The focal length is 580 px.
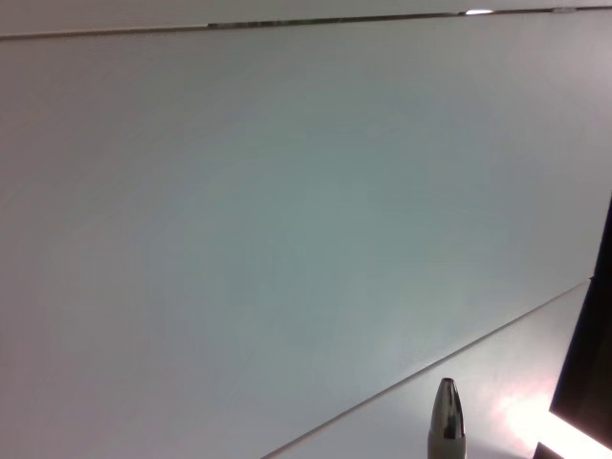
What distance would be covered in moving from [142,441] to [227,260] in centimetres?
15.9

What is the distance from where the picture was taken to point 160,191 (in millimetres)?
392

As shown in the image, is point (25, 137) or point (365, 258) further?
point (365, 258)

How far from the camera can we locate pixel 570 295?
2.934 ft

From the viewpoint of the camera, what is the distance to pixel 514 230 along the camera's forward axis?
713 millimetres

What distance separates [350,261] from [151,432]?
223mm

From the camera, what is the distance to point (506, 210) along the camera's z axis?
26.83 inches

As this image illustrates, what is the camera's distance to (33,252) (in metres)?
0.355

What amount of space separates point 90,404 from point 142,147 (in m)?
0.190

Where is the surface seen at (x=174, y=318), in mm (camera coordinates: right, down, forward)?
(-94, 65, 437)

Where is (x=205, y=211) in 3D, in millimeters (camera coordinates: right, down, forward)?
(-68, -15, 420)

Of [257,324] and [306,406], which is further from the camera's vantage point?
[306,406]

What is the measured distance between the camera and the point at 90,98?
13.51 inches

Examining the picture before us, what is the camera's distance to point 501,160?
2.087 feet

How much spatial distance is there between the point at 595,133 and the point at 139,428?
0.638 metres

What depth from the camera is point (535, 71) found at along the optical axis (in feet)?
2.006

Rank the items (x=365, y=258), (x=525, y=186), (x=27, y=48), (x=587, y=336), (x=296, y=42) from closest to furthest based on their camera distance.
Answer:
1. (x=27, y=48)
2. (x=296, y=42)
3. (x=365, y=258)
4. (x=525, y=186)
5. (x=587, y=336)

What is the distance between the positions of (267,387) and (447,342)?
0.277 meters

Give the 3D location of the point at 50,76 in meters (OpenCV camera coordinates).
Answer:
(-0.138, -0.086, 0.327)

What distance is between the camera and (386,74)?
48.2 centimetres

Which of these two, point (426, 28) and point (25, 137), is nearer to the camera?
point (25, 137)

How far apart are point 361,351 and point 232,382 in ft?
0.529

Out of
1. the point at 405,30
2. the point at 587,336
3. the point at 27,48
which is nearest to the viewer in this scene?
the point at 27,48
